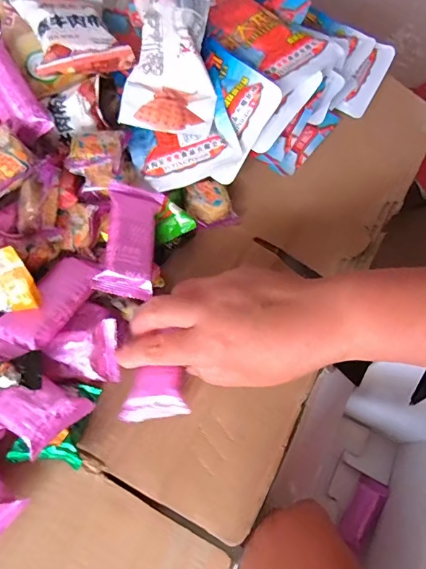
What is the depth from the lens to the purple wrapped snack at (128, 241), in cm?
34.4
